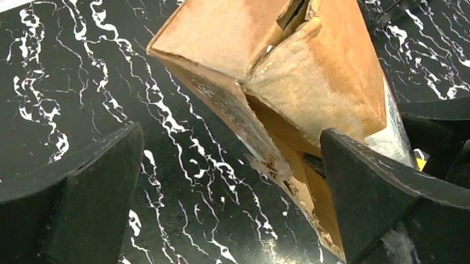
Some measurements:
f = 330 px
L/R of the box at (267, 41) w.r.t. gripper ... right
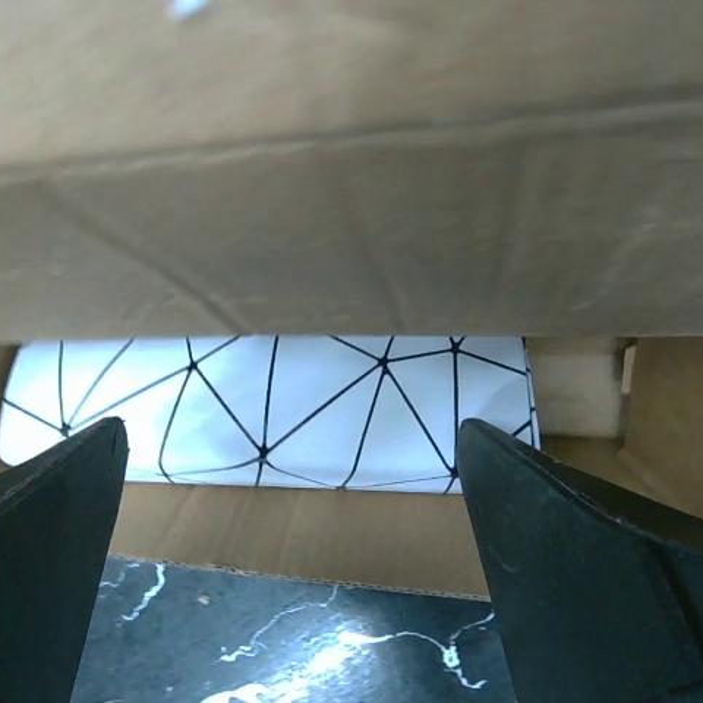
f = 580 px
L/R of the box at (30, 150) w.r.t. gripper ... left
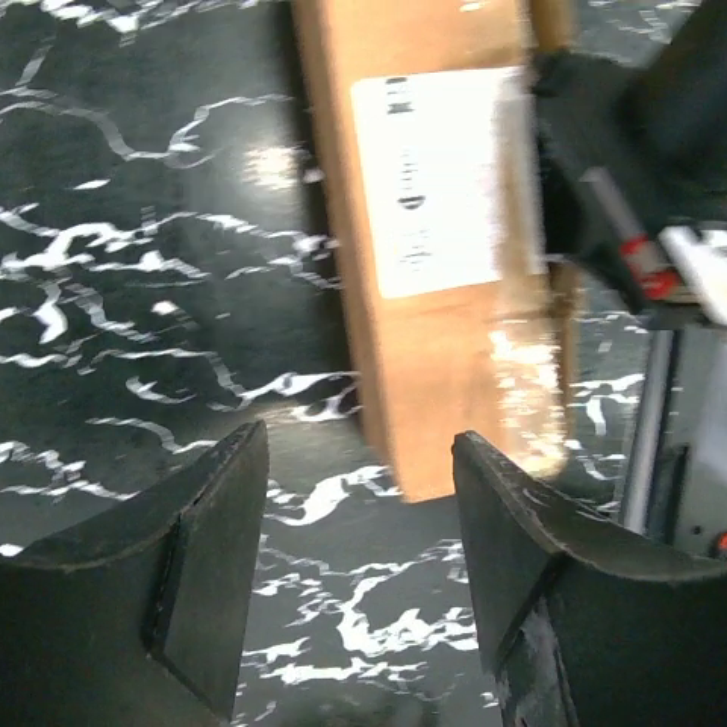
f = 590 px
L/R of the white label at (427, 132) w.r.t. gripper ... right
